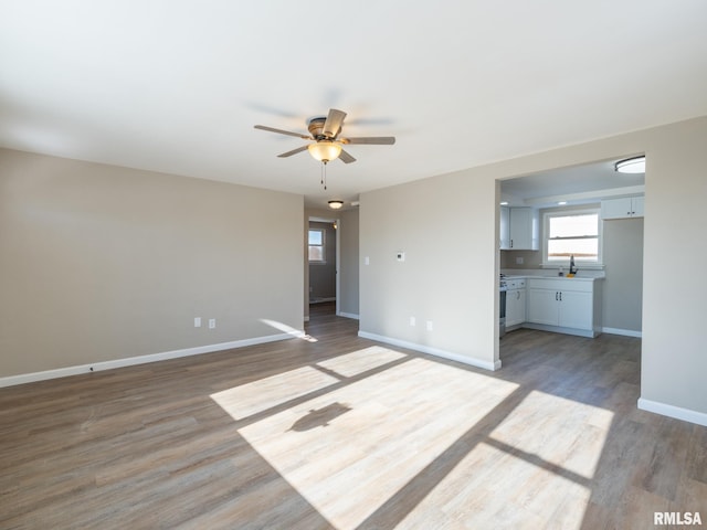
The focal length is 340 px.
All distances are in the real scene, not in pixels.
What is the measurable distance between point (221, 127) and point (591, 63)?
2603 millimetres

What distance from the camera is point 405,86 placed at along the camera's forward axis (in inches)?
84.7

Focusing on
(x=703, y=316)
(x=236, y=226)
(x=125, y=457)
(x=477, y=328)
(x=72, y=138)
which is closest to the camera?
(x=125, y=457)

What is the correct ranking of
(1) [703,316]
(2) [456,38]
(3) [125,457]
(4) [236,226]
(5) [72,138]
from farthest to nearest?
(4) [236,226]
(5) [72,138]
(1) [703,316]
(3) [125,457]
(2) [456,38]

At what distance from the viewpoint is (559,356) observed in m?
4.41

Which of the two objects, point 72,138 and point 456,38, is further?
point 72,138

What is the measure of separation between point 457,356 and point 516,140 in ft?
8.32

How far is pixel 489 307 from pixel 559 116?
210cm

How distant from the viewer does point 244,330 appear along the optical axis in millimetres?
5066

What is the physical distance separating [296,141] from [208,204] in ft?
7.08

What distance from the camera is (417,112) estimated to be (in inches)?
99.0

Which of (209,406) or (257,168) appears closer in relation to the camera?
(209,406)

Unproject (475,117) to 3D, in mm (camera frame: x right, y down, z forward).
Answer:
(943, -1140, 2623)

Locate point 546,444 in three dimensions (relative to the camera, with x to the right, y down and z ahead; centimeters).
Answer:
(133, 124, 234)

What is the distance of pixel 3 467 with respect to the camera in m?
2.09

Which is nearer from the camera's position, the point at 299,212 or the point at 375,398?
the point at 375,398

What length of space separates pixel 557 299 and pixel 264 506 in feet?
18.5

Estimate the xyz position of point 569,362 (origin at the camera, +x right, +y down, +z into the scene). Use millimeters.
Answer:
(2632, 1192, 4137)

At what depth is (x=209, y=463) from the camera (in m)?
2.13

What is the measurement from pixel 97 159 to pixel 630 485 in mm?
5343

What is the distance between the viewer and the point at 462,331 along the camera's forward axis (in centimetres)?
419

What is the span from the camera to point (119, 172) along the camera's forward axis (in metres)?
4.03

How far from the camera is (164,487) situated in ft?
6.27
